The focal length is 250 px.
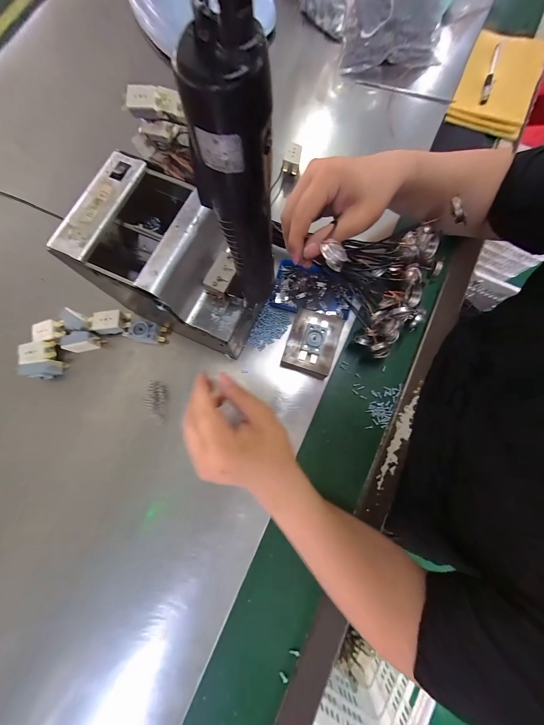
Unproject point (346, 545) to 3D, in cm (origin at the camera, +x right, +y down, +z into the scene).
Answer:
(7.7, 19.1, 26.1)

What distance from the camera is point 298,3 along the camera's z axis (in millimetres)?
498

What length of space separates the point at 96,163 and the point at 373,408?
646 mm

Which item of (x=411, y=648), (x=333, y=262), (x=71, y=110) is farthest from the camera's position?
(x=71, y=110)

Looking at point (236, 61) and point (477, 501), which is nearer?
point (236, 61)

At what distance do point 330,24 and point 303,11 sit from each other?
74mm

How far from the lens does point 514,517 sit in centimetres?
27.9

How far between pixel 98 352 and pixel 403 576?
46.9cm

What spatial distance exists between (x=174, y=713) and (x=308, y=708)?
0.15m

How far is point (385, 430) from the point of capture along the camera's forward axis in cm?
35.3

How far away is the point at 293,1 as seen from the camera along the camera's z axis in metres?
0.50

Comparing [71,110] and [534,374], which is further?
[71,110]

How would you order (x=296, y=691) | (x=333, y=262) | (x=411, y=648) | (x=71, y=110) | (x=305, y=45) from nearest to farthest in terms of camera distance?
(x=333, y=262) → (x=411, y=648) → (x=296, y=691) → (x=71, y=110) → (x=305, y=45)

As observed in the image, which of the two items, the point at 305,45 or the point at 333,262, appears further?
the point at 305,45

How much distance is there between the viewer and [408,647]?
23.7cm

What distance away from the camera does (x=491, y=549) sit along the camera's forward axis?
27.5 cm

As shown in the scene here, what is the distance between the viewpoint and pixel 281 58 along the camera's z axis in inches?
20.19

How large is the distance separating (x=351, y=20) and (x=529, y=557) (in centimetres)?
81.2

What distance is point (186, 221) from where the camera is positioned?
0.23 metres

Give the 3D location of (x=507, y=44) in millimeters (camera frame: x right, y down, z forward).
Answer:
(455, -613, 485)

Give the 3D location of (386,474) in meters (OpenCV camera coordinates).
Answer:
(0.155, 0.151, 0.339)

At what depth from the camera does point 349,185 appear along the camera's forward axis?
0.22 metres

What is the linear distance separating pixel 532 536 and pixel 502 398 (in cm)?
15.0
